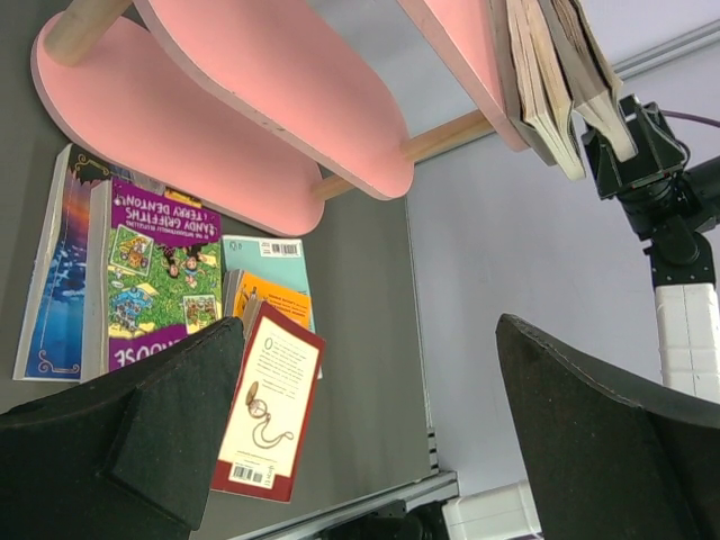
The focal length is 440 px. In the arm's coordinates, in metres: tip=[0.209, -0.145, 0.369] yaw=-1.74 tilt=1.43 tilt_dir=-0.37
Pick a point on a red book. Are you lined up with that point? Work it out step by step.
Red book: pixel (266, 430)
Spot straight below the gripper: (15, 407)
Gap right in the image ≈ 0.231 m
Gap up in the image ≈ 0.004 m
Image right, in the arm's axes = (cos(yaw), sin(yaw)) = (cos(-1.74), sin(-1.74)) = (-0.168, -0.986)
Image up, in the arm's axes = (-sin(yaw), cos(yaw)) = (0.986, -0.168)
Move = gap right · image right + gap up · image up = 0.231 · (-0.168, -0.986) + 0.004 · (0.986, -0.168) = (-0.035, -0.228) m
Goal = tip + move = (0.209, -0.145) + (-0.035, -0.228) = (0.174, -0.373) m
Length of the move = √((-0.035)² + (-0.228)²) = 0.231 m
Lined up (within 0.02 m)? 0.231 ≥ 0.02, so no
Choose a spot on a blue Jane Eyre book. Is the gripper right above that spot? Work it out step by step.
Blue Jane Eyre book: pixel (51, 338)
Spot straight below the gripper: (15, 407)
Gap right in the image ≈ 0.007 m
Gap up in the image ≈ 0.056 m
Image right, in the arm's axes = (cos(yaw), sin(yaw)) = (cos(-1.74), sin(-1.74)) = (-0.168, -0.986)
Image up, in the arm's axes = (-sin(yaw), cos(yaw)) = (0.986, -0.168)
Move = gap right · image right + gap up · image up = 0.007 · (-0.168, -0.986) + 0.056 · (0.986, -0.168) = (0.054, -0.016) m
Goal = tip + move = (0.209, -0.145) + (0.054, -0.016) = (0.263, -0.161) m
Length of the move = √(0.054² + (-0.016)²) = 0.056 m
Lined up (within 0.02 m)? 0.056 ≥ 0.02, so no
